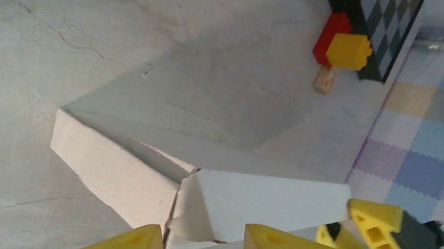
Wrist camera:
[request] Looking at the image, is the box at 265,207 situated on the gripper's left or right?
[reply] Right for the box at 265,207.
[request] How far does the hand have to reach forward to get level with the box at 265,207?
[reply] Something like 1.4 inches.
